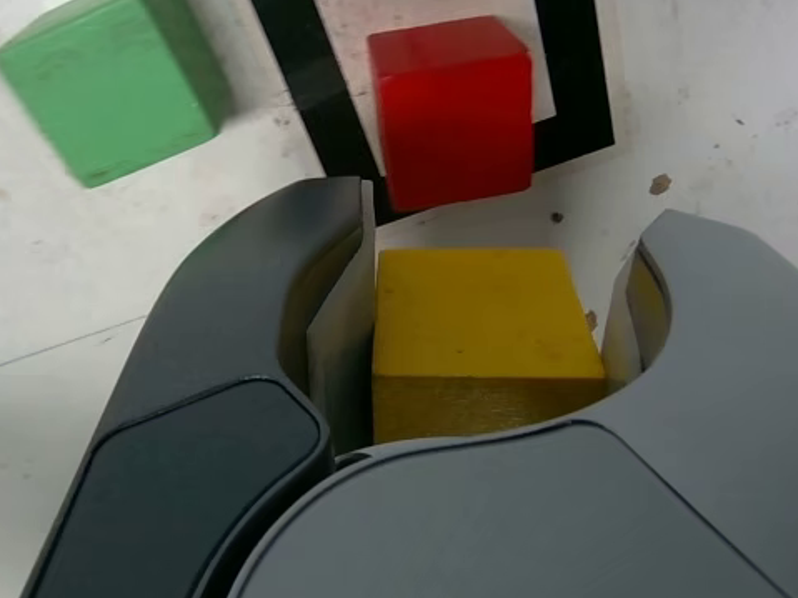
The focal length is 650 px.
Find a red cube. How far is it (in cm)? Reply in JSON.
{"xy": [452, 110], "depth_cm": 17.1}
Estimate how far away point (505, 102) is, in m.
0.170
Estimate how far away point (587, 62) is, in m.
0.206
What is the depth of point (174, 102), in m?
0.164
